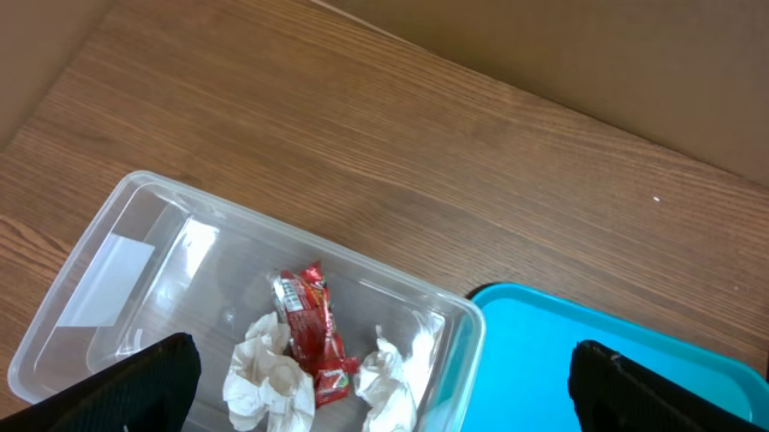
Input: What's the approach distance from the fingertips to the red wrapper at pixel 303,300? (Unit: inches)
Output: ~8.6 in.
Input: Compared with the jaws, is the red wrapper at pixel 303,300 on the left or the right?
Output: Left.
